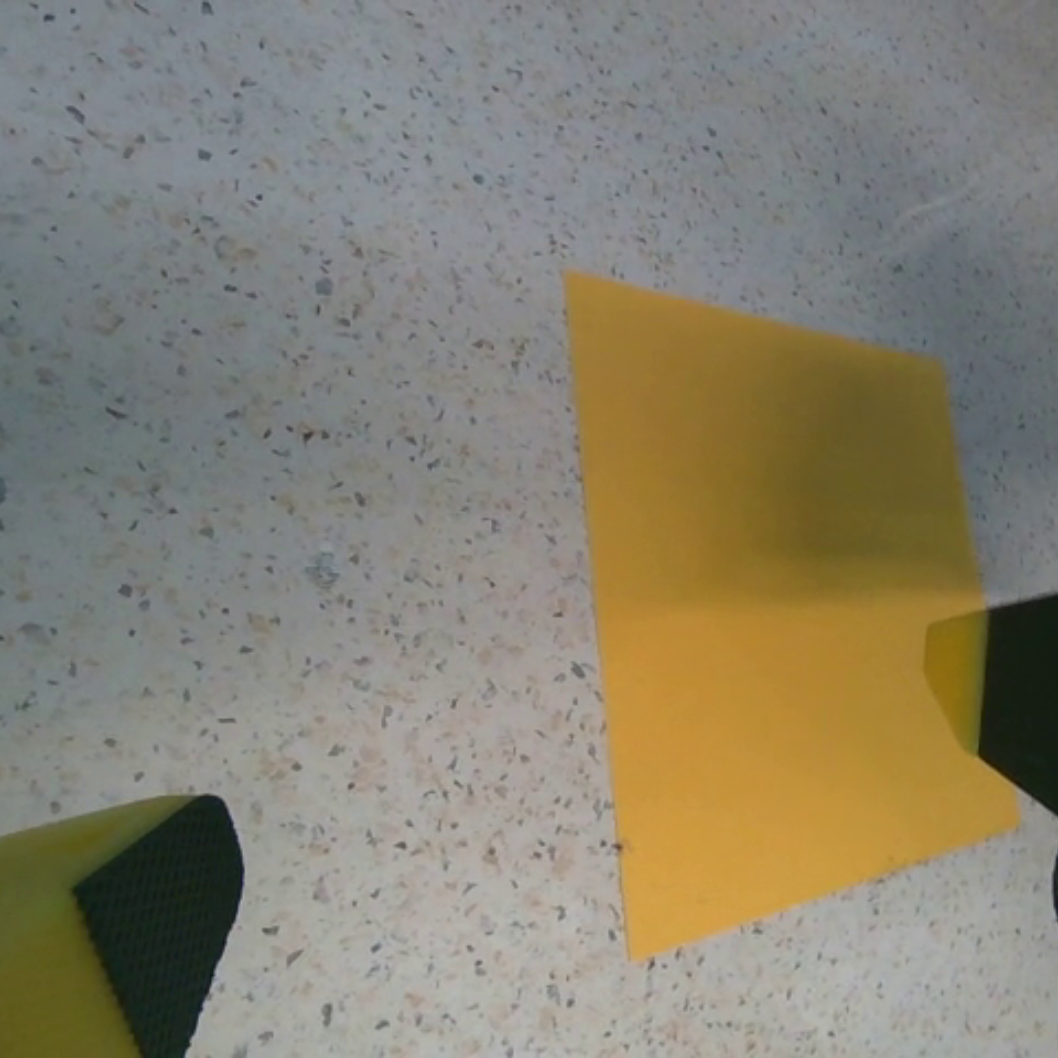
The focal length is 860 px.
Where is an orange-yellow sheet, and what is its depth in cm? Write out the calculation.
Pixel: (781, 534)
Edge pixels: (768, 323), (823, 894)
Span in the image = √((823 − 768)² + (894 − 323)²) = 574 px
Real span ≈ 19.5 cm
Distance = focal length × real span ÷ span in the image = 860 × 19.5 ÷ 574 = 29.2 cm
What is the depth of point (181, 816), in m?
0.084
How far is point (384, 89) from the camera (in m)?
0.236
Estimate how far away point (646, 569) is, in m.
0.255
